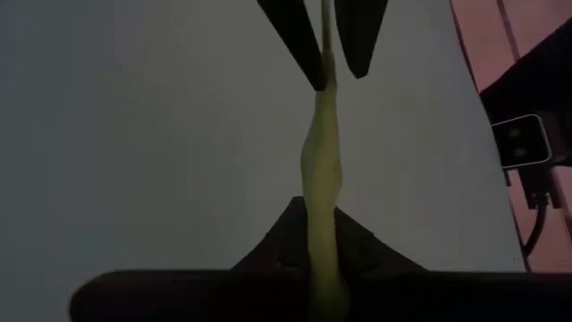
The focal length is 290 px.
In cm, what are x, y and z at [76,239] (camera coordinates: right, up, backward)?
(-11.4, -4.1, -15.4)

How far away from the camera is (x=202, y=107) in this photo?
7.52 inches

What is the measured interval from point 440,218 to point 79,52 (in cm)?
28.9

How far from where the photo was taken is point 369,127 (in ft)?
0.781

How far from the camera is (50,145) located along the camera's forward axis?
157 mm

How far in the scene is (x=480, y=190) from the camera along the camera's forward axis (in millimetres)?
268

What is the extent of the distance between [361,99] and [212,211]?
5.85 inches

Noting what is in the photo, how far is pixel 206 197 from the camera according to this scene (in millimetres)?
182

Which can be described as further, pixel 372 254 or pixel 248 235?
pixel 248 235

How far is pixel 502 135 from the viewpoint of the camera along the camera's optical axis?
26.8 cm

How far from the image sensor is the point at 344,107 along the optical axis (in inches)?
9.14

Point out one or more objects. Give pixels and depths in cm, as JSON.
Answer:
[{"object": "stem", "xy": [323, 241], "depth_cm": 7.4}]

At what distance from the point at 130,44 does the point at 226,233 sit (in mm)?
134

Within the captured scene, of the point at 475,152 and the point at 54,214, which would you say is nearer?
the point at 54,214

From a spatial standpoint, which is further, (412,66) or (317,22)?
(412,66)

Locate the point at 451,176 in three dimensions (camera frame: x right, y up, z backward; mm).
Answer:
(148, -12, -260)

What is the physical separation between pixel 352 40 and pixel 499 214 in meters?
0.270

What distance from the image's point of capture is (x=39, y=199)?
151mm
